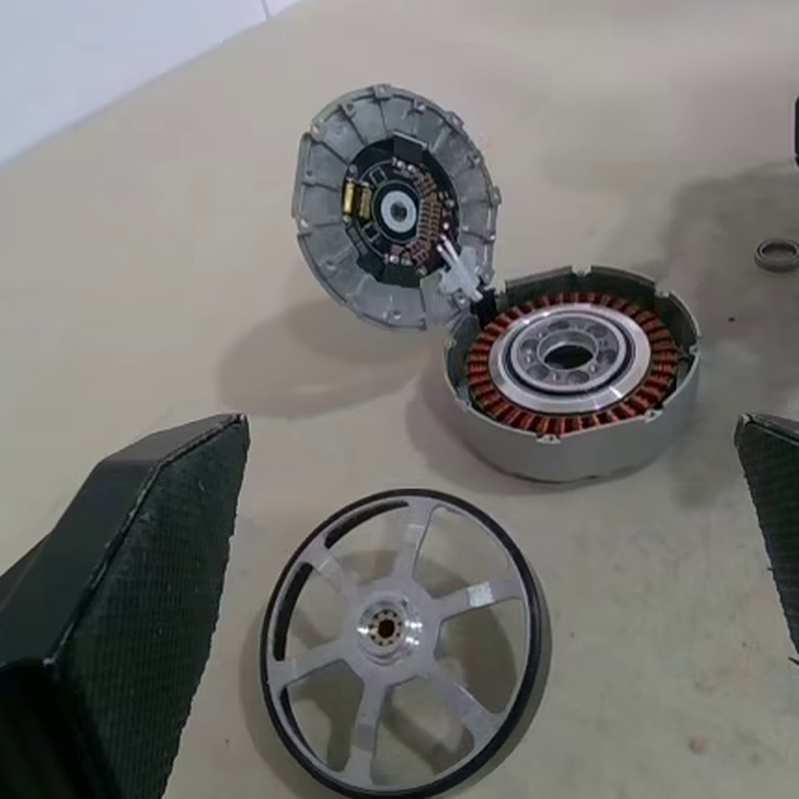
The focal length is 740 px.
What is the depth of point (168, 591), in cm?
7.5
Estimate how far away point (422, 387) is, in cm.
29.5
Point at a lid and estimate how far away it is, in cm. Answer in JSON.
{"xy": [396, 194], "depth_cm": 26.3}
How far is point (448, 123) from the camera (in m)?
0.27
